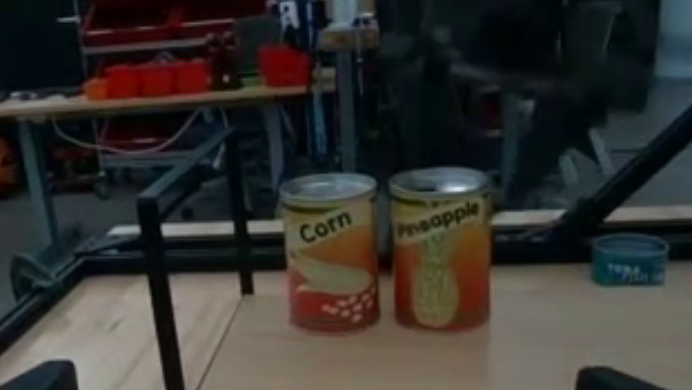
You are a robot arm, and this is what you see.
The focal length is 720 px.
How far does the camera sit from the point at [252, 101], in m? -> ~3.10 m.
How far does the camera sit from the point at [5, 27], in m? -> ~3.87 m.
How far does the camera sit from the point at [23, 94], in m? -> ~3.58 m.
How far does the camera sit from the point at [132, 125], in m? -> ~3.58 m.
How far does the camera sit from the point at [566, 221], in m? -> ~0.73 m.
